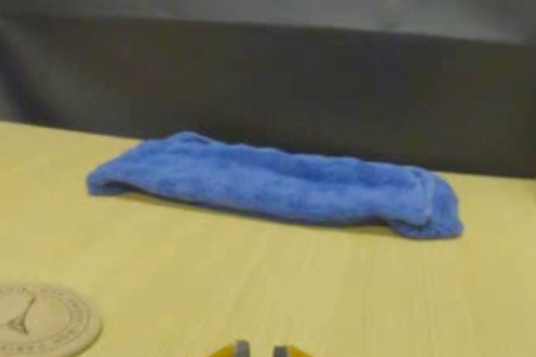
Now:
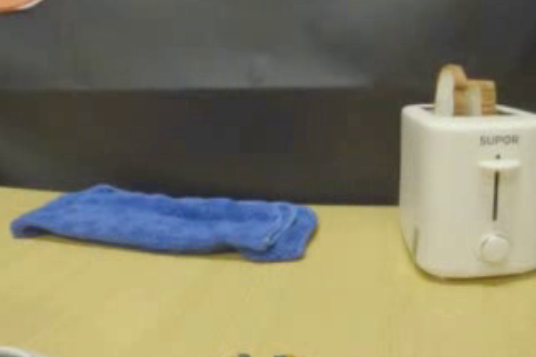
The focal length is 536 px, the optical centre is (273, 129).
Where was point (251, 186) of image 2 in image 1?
[364, 144]
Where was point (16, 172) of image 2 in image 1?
[66, 109]
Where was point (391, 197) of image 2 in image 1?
[530, 169]
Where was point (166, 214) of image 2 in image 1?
[281, 173]
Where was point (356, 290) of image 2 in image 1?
[535, 275]
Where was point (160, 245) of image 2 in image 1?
[289, 210]
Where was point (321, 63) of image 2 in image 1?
[464, 13]
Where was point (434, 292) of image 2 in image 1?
out of view
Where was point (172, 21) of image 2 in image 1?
out of view
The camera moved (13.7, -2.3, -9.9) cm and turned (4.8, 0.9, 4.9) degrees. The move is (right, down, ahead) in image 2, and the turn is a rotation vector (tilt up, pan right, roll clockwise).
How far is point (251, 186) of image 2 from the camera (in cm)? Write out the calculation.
Same point in image 1: (364, 144)
Lens distortion: too large to triangulate
Estimated depth ≈ 75.0 cm
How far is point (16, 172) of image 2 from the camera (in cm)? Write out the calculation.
Same point in image 1: (66, 109)
Lens distortion: too large to triangulate
Estimated depth ≈ 90.1 cm
